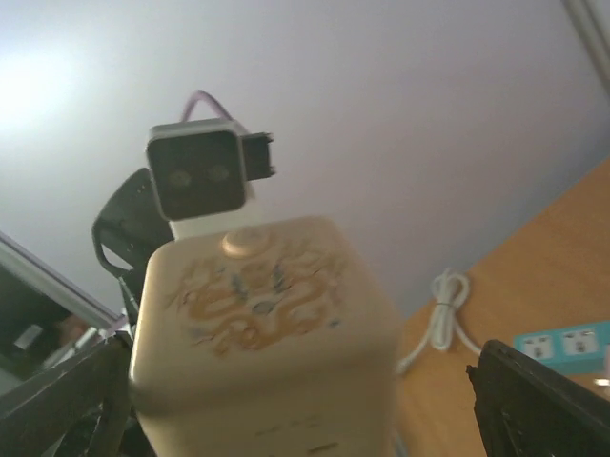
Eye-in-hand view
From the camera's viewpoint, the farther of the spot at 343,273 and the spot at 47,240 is the spot at 47,240.
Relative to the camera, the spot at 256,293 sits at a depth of 0.085 m.
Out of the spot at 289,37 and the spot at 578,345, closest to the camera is the spot at 578,345.
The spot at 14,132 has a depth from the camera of 0.630 m.
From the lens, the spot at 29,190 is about 0.666 m away.
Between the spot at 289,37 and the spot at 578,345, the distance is 0.601 m.
